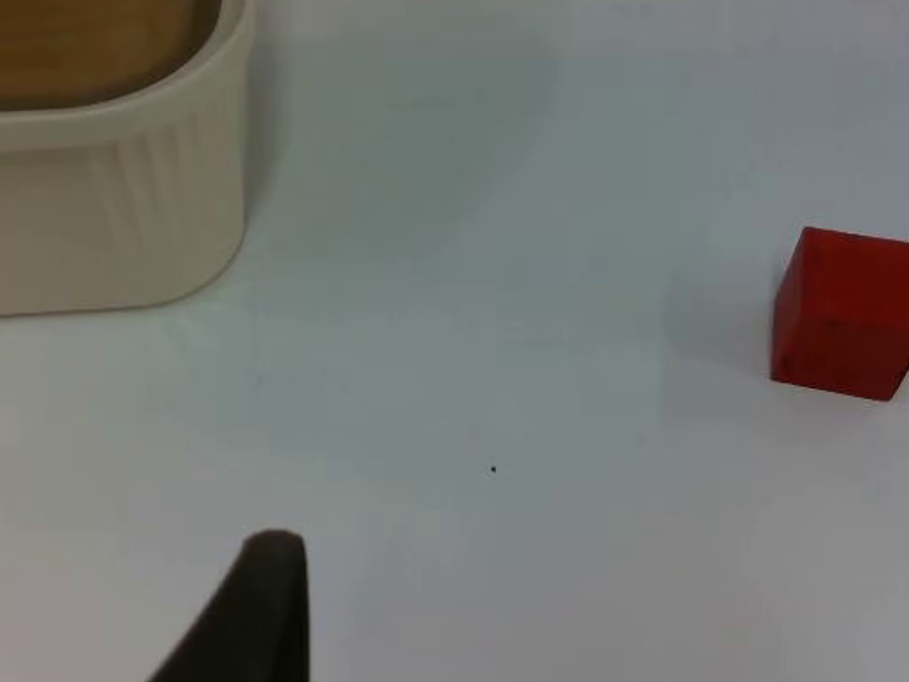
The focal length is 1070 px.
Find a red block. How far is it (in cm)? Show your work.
Location: (843, 313)
Edge pixels: (835, 392), (859, 236)
Span in pixels = √((859 - 835)² + (392 - 236)²) = 158 px
Real span ≈ 6.7 cm
Depth = focal length × real span / span in pixels = 1070 × 6.7 / 158 = 45.4 cm
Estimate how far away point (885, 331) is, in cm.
42.6
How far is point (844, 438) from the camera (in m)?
0.447
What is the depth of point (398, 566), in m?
0.416
